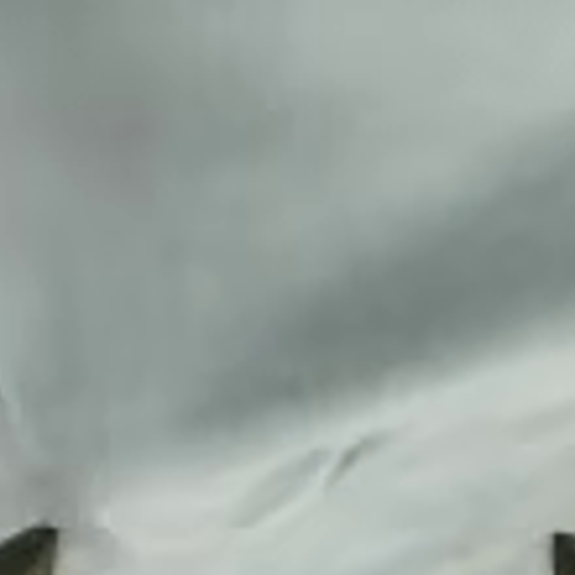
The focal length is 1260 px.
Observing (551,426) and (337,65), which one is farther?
(551,426)

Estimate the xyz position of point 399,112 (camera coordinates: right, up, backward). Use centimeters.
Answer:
(1.7, 2.6, -19.2)

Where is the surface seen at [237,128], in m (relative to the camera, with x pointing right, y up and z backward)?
(-0.007, 0.023, -0.183)

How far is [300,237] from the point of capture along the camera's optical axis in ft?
0.66

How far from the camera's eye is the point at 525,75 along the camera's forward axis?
0.20 meters

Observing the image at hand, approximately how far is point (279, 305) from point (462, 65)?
0.164ft

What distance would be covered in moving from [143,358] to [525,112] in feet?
0.24

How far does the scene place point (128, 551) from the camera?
9.54 inches

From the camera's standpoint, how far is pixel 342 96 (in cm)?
18.6

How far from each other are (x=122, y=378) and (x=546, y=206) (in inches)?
3.09

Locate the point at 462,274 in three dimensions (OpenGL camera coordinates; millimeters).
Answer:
(31, 2, -222)

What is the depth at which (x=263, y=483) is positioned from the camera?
0.799 ft

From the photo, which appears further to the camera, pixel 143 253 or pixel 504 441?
pixel 504 441

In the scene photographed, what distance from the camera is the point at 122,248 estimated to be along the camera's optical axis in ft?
0.63

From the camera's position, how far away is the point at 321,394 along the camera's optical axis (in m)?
0.23

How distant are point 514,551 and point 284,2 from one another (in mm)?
174

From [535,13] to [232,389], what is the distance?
82 mm

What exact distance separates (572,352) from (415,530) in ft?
0.18

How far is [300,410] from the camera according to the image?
0.760ft

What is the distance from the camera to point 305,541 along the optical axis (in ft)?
0.86
